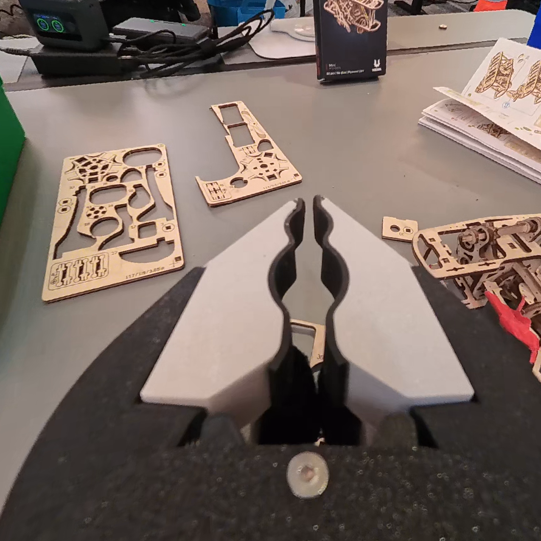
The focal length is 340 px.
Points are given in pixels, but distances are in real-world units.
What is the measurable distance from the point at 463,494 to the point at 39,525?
0.060m

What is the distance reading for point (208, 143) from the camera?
0.358 metres

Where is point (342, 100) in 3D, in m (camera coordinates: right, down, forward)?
(0.095, -0.219, 0.410)

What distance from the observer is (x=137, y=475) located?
0.183 feet

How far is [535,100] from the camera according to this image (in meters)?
0.348

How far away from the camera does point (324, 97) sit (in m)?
0.415

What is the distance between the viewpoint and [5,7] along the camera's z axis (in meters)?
2.403

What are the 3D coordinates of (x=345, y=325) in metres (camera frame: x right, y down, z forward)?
(0.018, 0.012, 0.079)

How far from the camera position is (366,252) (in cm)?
10.0

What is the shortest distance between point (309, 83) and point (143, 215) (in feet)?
0.972

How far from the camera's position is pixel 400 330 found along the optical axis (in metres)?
0.076

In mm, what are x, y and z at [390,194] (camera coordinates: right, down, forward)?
(114, -72, 301)

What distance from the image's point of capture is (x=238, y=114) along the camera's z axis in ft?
1.285

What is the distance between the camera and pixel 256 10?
1797 mm

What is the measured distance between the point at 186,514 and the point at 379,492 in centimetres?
2.6
